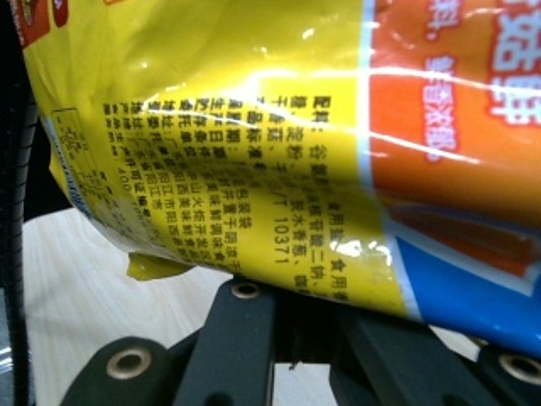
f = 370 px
**Question:** What's the z-distance of the point at x=56, y=335 from the camera?
a. 8.8 in
b. 17.0 in
c. 32.8 in
**Answer:** a

**Question:** For the log: distance between the point at x=26, y=251 and the point at x=85, y=247?
a. 2.0 in
b. 3.6 in
c. 0.6 in
d. 1.1 in
**Answer:** a

**Question:** camera to the point at x=58, y=261 distance pls
a. 23.5 in
b. 48.5 in
c. 99.8 in
d. 11.4 in
**Answer:** d

**Question:** In three-dimensional space, how far apart are the point at x=286, y=264 and the point at x=269, y=303, in inches?
**Answer:** 0.4 in.

**Question:** Could you estimate how much farther the point at x=26, y=251 is from the camera than the point at x=286, y=264?
a. 4.3 in
b. 9.4 in
**Answer:** b

**Question:** Find the depth of the point at x=480, y=127.
a. 0.6 in
b. 0.4 in
c. 1.1 in
d. 1.9 in
**Answer:** d

